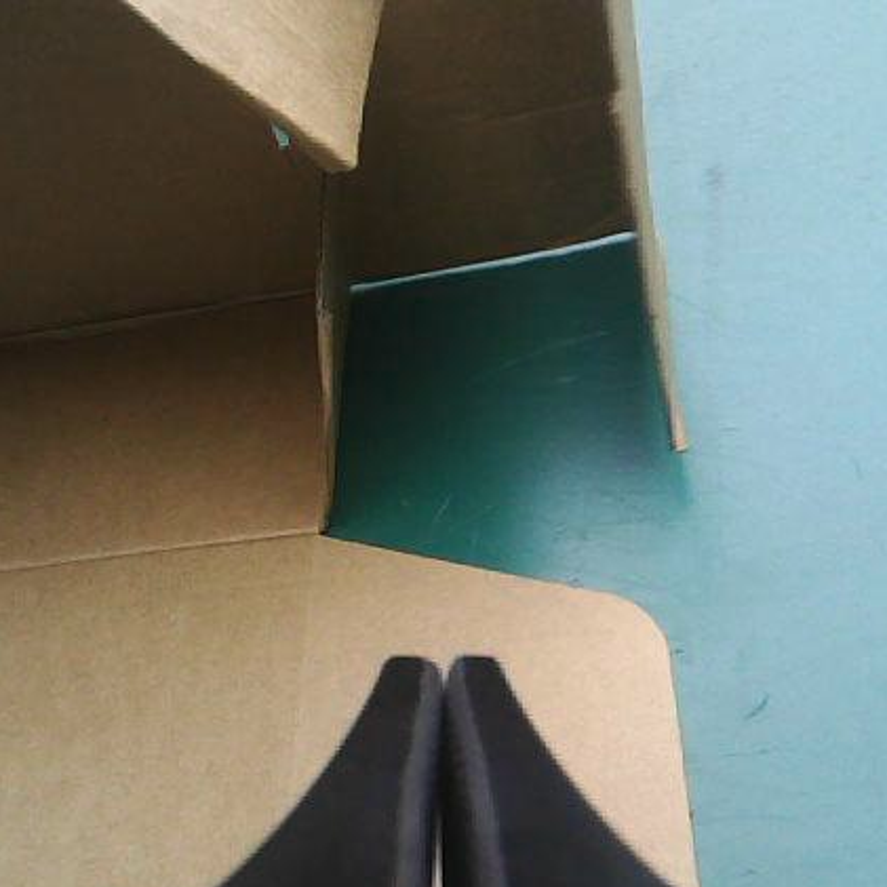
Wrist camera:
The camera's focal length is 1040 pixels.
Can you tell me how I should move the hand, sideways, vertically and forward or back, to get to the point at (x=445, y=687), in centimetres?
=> Roughly 0.0 cm to the right, 1.2 cm up and 0.9 cm back.
